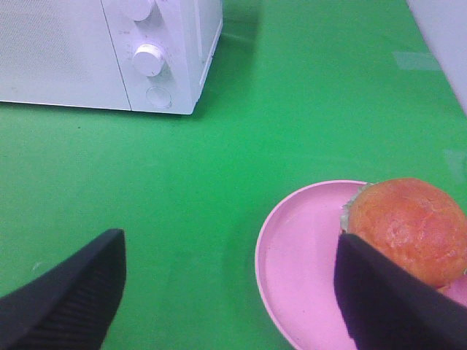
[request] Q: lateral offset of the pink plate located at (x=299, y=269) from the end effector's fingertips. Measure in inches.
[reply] 2.8 inches right
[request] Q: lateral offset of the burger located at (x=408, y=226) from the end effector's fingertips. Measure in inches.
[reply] 5.3 inches right
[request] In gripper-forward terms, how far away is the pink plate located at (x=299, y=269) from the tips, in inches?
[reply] approximately 8.2 inches
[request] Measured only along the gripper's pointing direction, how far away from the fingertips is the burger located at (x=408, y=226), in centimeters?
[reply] approximately 13.9 centimeters
